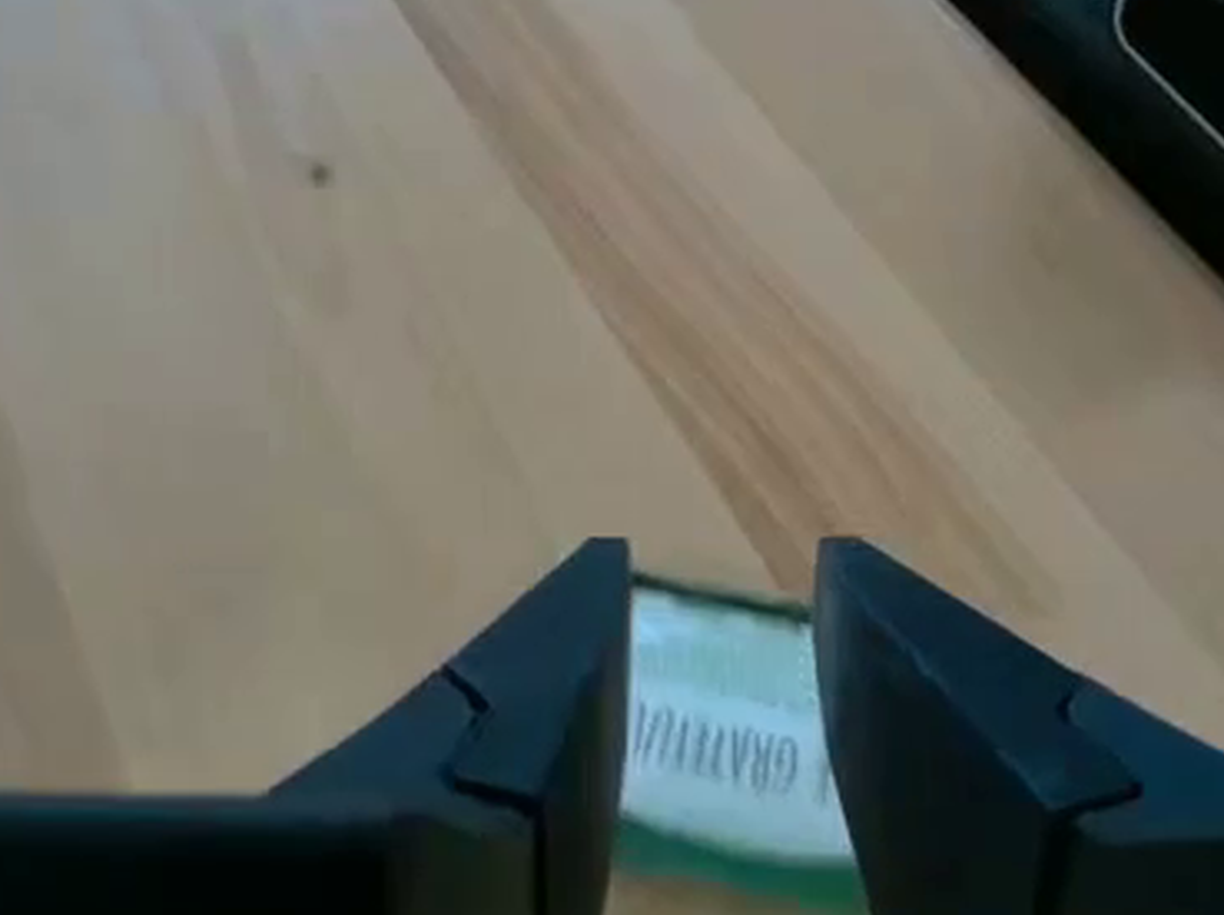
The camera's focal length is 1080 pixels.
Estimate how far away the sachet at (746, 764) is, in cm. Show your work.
Physical size ≈ 3.7 cm
Edges: (739, 889), (757, 601)
Size in the image = √((757 − 739)² + (889 − 601)²) = 289 px
Depth = focal length × physical size / size in the image = 1080 × 3.7 / 289 = 13.8 cm
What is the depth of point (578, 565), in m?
0.097
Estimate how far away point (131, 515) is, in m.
0.163
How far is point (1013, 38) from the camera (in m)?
0.202
